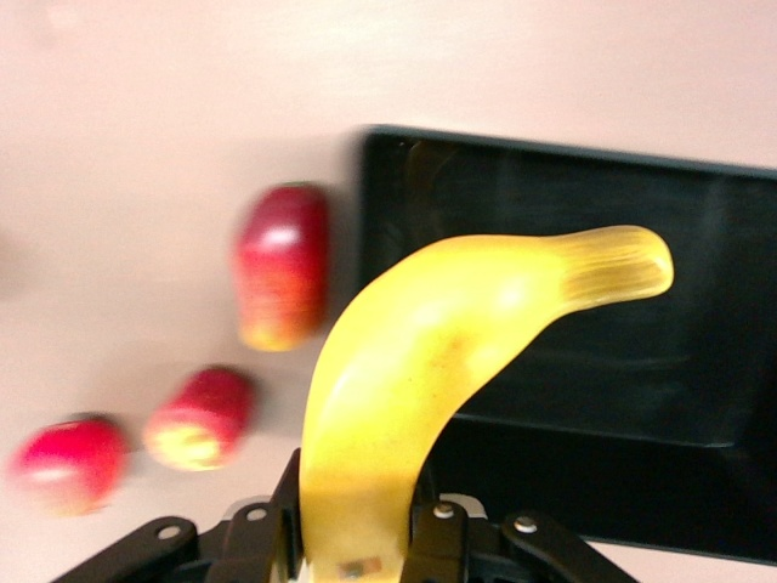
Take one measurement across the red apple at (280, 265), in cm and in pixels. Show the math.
Real size: about 11.3 cm
Opposite edges: (280, 186), (280, 350)
Size in the image = 350 - 186 = 164 px
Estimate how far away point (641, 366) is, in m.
0.361
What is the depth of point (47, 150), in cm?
32.7
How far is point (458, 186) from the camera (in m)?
0.314
